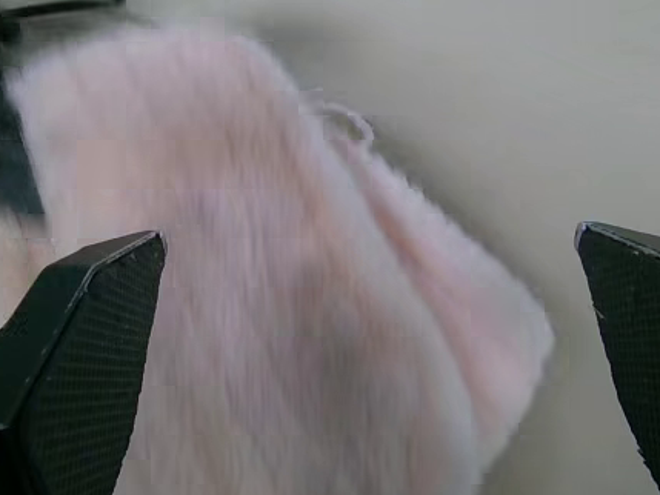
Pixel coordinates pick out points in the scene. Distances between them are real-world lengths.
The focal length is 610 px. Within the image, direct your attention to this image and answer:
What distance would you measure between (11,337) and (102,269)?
1.5 centimetres

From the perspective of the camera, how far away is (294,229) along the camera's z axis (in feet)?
0.433

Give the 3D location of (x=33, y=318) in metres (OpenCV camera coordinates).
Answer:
(-0.034, 0.008, 0.069)

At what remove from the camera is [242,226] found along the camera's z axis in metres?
0.130

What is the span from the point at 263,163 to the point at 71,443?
85 millimetres

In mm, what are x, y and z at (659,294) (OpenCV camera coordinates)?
(43, 6, 81)

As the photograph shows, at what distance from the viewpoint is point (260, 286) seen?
5.12 inches

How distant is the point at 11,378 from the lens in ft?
0.200

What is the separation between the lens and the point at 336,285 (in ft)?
0.446

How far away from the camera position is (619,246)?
9.2 centimetres

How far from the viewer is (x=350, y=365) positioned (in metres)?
0.130

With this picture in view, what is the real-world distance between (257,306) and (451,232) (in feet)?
0.192

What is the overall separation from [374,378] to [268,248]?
3.5 cm

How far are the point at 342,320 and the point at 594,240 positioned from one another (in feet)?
0.185

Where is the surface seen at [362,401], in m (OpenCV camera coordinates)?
(0.006, 0.032, 0.127)

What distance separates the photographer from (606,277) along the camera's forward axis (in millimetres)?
95

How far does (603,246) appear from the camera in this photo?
95 mm

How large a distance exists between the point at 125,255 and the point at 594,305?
7.3 centimetres
